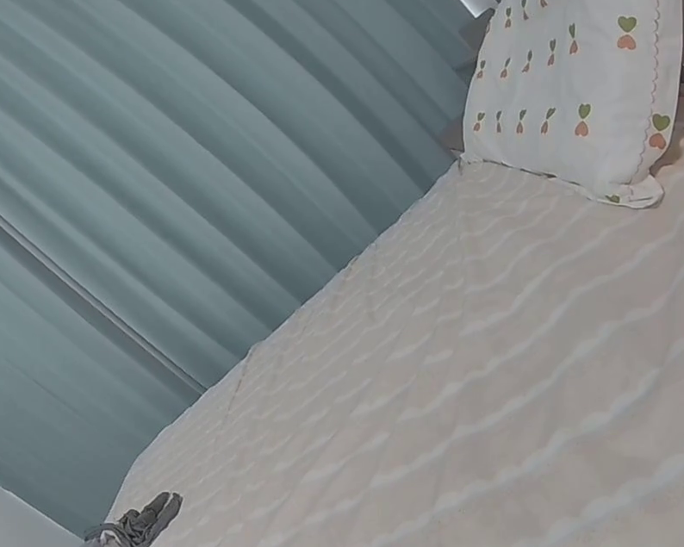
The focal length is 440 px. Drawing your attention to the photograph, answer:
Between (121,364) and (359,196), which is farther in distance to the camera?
(121,364)

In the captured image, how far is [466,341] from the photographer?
54.9 cm

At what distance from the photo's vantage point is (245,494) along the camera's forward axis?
0.666 m

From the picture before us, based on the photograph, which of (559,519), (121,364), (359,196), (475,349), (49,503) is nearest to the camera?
(559,519)

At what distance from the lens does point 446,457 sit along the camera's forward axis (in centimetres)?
41.1

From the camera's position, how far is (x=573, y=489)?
0.937 ft

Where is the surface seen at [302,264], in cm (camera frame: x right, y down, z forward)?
(-14.1, -3.3, 164.8)

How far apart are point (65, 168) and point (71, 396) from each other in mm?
1068

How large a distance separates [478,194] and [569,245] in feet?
1.226

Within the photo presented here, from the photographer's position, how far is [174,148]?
59.39 inches

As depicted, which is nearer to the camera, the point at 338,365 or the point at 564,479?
the point at 564,479

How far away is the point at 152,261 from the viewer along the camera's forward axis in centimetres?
163.9

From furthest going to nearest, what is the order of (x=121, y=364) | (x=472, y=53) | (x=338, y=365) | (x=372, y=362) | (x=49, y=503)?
(x=49, y=503) > (x=121, y=364) > (x=472, y=53) > (x=338, y=365) > (x=372, y=362)

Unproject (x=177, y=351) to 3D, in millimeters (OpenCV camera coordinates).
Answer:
(-680, 302, 1759)

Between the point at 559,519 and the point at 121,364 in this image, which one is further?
the point at 121,364

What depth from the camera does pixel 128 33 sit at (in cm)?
137.5

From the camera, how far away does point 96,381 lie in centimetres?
180.8

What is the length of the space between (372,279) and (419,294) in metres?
0.279

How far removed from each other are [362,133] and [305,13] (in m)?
0.426

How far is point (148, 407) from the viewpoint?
1851 mm

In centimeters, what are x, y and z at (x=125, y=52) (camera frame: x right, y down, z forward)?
(-69.2, -78.3, 139.5)

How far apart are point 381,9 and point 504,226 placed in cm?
106.2

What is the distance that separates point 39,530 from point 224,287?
6.783 ft
